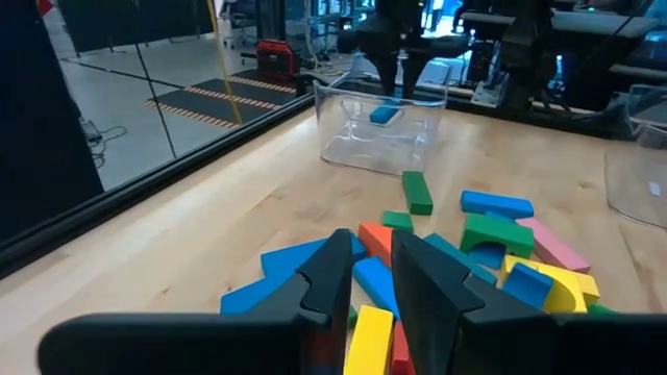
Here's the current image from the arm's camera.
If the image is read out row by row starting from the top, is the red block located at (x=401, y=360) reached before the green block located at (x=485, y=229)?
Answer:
no
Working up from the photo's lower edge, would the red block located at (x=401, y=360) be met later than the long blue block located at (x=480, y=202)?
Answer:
no
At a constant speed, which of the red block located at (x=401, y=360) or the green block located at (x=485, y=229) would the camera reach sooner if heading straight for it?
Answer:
the red block
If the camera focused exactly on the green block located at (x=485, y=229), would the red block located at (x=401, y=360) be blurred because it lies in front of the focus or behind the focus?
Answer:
in front of the focus
